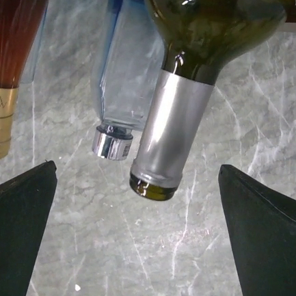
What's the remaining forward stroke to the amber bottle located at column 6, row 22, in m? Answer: 0.109 m
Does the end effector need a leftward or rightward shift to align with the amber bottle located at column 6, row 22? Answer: Left
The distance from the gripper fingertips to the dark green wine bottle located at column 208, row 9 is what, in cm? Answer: 8.0 cm
